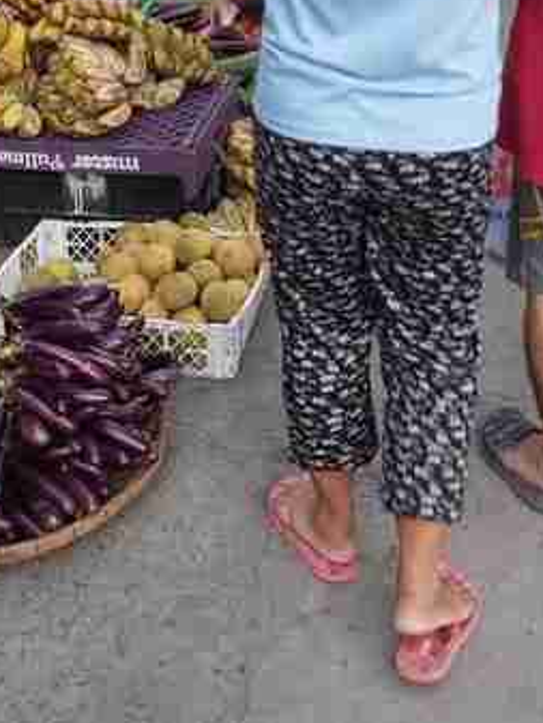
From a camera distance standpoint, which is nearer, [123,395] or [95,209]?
[123,395]

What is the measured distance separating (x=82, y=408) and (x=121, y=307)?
425 mm

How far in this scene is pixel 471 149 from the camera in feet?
6.95

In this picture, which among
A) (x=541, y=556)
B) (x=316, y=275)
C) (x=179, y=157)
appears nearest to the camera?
(x=316, y=275)

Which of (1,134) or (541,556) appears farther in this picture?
(1,134)

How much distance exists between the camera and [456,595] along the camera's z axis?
107 inches

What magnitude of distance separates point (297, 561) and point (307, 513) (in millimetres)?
104

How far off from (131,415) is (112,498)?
0.21 m

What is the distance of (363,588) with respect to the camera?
2.84 metres

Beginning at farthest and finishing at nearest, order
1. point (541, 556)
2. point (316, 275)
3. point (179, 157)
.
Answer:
point (179, 157) > point (541, 556) > point (316, 275)

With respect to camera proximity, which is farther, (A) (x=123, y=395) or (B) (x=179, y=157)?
(B) (x=179, y=157)

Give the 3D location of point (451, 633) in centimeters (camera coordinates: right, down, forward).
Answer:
(36, 54, 267)

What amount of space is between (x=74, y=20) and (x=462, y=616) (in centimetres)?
227

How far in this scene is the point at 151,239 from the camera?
3.67m

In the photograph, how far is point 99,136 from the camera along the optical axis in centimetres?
385

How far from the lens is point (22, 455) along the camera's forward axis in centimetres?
294

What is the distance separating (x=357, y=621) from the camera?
2.76m

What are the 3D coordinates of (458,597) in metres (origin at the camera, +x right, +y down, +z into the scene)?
(0.38, 0.47, 2.70)

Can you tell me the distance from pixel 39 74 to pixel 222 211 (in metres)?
0.72

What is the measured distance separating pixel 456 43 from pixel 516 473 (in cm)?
139

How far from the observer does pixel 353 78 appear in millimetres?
2023

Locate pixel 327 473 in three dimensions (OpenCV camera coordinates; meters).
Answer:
(0.11, 0.22, 2.68)

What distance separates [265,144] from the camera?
7.24ft
